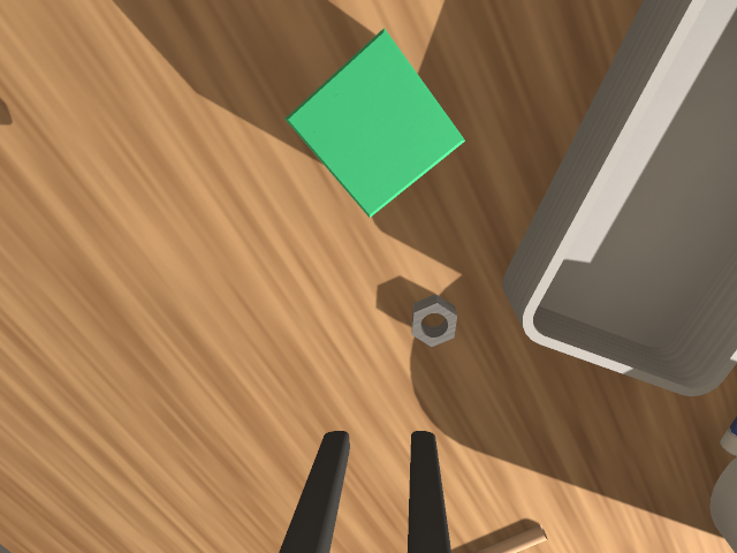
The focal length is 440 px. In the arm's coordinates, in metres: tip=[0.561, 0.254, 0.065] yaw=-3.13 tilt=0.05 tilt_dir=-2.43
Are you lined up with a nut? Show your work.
Nut: pixel (437, 331)
Spot straight below the gripper: (390, 309)
Error right in the picture ≈ 0.018 m
Error up in the picture ≈ -0.008 m
Picture right, in the arm's axes = (cos(yaw), sin(yaw)) = (cos(-3.13), sin(-3.13)) = (-1.000, -0.012)
Picture up, in the arm's axes = (-sin(yaw), cos(yaw)) = (0.012, -1.000)
Move = error right × picture right + error up × picture up = 0.018 × (-1.000, -0.012) + (-0.008) × (0.012, -1.000) = (-0.018, 0.008) m
Target = tip + move = (0.561, 0.254) + (-0.018, 0.008) = (0.543, 0.262) m
Distance to move = √((-0.018)² + 0.008²) = 0.01970 m
Lined up (within 0.02 m)? 0.01970 < 0.02, so yes
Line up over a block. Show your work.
Block: pixel (375, 125)
Spot straight below the gripper: (390, 309)
Error right in the picture ≈ -0.001 m
Error up in the picture ≈ 0.069 m
Picture right, in the arm's axes = (cos(yaw), sin(yaw)) = (cos(-3.13), sin(-3.13)) = (-1.000, -0.012)
Picture up, in the arm's axes = (-sin(yaw), cos(yaw)) = (0.012, -1.000)
Move = error right × picture right + error up × picture up = -0.001 × (-1.000, -0.012) + 0.069 × (0.012, -1.000) = (0.002, -0.069) m
Target = tip + move = (0.561, 0.254) + (0.002, -0.069) = (0.563, 0.185) m
Distance to move = √(0.002² + (-0.069)²) = 0.069 m
Lined up before moving (within 0.02 m)? 0.069 ≥ 0.02, so no
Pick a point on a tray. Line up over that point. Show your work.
Tray: pixel (709, 180)
Spot straight below the gripper: (390, 309)
Error right in the picture ≈ 0.112 m
Error up in the picture ≈ 0.049 m
Picture right, in the arm's axes = (cos(yaw), sin(yaw)) = (cos(-3.13), sin(-3.13)) = (-1.000, -0.012)
Picture up, in the arm's axes = (-sin(yaw), cos(yaw)) = (0.012, -1.000)
Move = error right × picture right + error up × picture up = 0.112 × (-1.000, -0.012) + 0.049 × (0.012, -1.000) = (-0.111, -0.050) m
Target = tip + move = (0.561, 0.254) + (-0.111, -0.050) = (0.450, 0.204) m
Distance to move = √((-0.111)² + (-0.050)²) = 0.122 m
Lined up before moving (within 0.02 m)? 0.122 ≥ 0.02, so no
